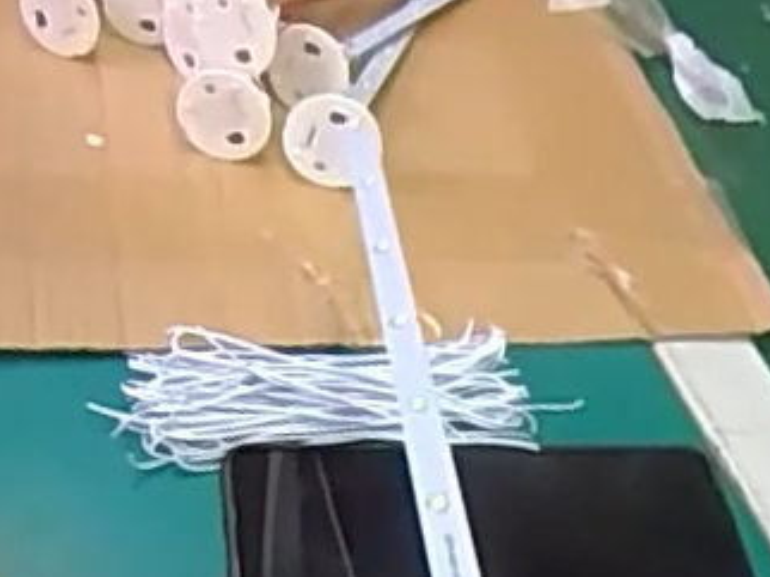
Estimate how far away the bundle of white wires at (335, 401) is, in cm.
47.4
